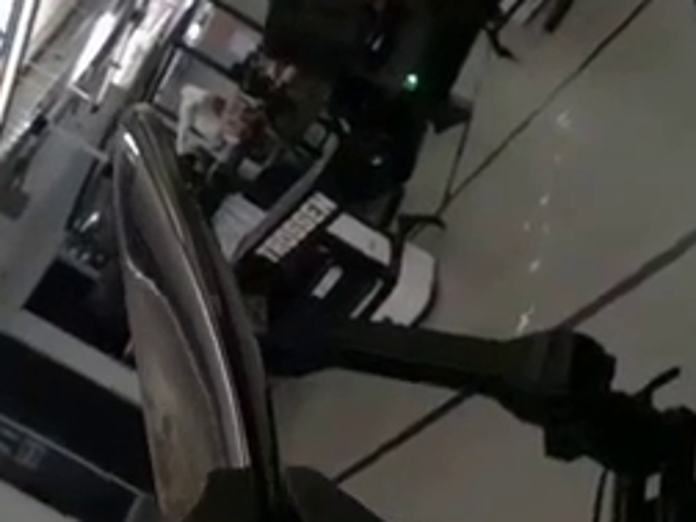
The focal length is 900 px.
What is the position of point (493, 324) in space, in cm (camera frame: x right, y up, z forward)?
(57.4, -26.8, 378.0)

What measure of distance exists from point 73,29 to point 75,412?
199.30 inches

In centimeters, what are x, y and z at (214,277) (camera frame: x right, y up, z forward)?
(-1.6, -0.2, 10.3)

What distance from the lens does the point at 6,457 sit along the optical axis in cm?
536.7

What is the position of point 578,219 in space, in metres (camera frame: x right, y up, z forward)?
(0.863, 0.147, 3.650)

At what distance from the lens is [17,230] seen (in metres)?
4.759

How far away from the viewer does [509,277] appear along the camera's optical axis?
3.897 meters

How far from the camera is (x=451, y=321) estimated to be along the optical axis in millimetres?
4222

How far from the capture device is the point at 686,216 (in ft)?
9.692

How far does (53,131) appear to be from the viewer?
497.7 cm

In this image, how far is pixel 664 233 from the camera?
3.014 m

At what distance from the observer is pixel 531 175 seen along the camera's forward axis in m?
4.376

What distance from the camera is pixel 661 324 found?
2700 mm
